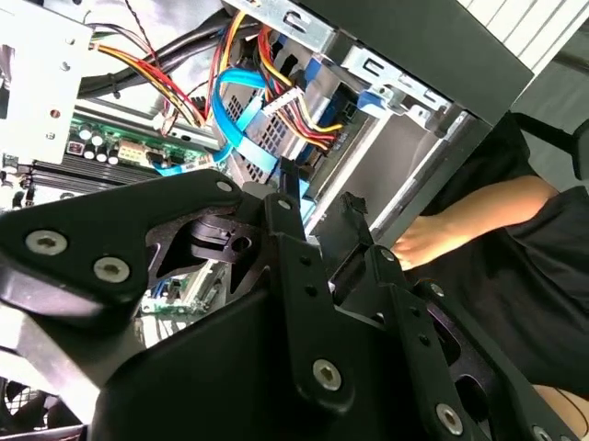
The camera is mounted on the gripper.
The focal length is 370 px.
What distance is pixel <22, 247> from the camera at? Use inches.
Approximately 2.4 inches
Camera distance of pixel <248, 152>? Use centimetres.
Approximately 15.6 centimetres
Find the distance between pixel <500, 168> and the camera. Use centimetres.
Approximately 78.9 centimetres
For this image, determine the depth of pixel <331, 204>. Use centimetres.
Approximately 25.1 centimetres
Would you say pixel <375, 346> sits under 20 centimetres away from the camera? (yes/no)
Yes
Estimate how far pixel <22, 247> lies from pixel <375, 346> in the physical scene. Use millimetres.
Approximately 73 millimetres
